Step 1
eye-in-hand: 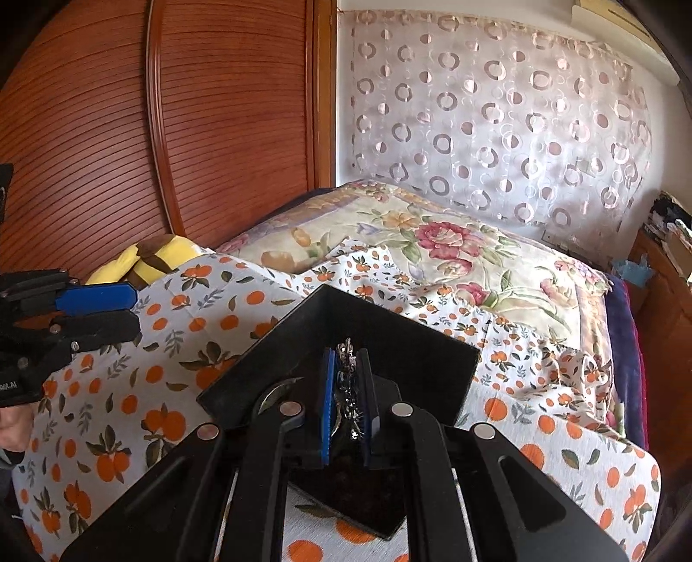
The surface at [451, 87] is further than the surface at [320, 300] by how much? 107.9 centimeters.
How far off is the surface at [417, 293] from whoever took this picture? 66.2 centimeters.
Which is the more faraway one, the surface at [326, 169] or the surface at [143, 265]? The surface at [326, 169].
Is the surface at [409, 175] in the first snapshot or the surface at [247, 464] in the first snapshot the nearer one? The surface at [247, 464] in the first snapshot.
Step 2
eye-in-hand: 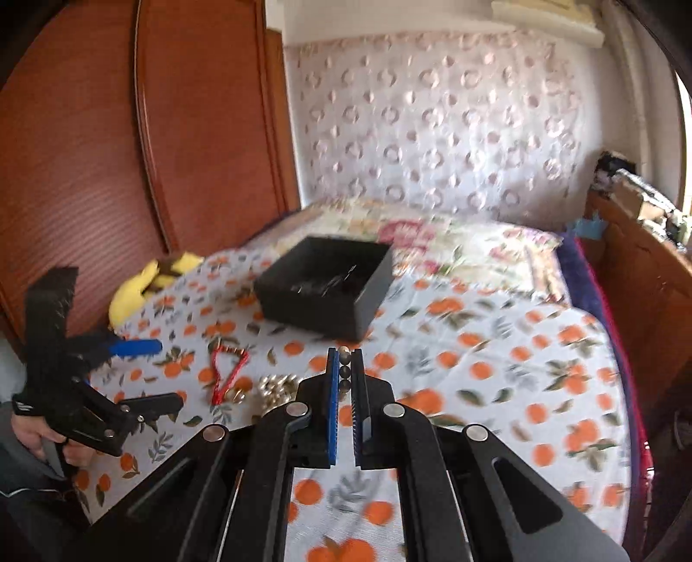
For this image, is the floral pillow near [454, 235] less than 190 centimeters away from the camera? Yes.
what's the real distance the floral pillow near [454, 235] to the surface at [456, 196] 97.9 centimeters.
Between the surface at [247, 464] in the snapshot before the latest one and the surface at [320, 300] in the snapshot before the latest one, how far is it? 15.3 centimeters.
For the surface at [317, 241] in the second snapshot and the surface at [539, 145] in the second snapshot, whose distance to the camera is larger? The surface at [539, 145] in the second snapshot.
